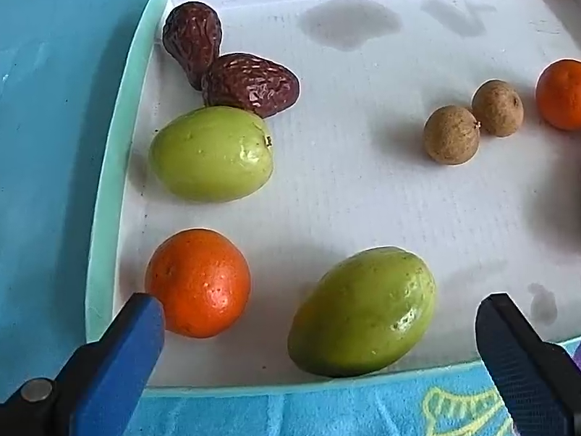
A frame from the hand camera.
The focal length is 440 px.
Operator: Would tapping the orange at <200, 277> from the right move it closer to the middle of the image?
(A) yes (B) no
Robot: B
Operator: If things can only be pushed rightward in the camera's view, which of the green fruit at <373, 303> or the orange at <200, 277> should be pushed to widen the gap between them?
(A) the orange (B) the green fruit
Robot: B
Operator: For someone facing the lens head-on, which arm, right or left, would have to reach across their body to touch the small round tan fruit at <449, 130>?
(A) left (B) right
Robot: B
Operator: Counting pixel rows from the top of the image, which of the green fruit at <373, 303> or the small round tan fruit at <449, 130> has the higher row index?
(A) the green fruit (B) the small round tan fruit
Robot: A
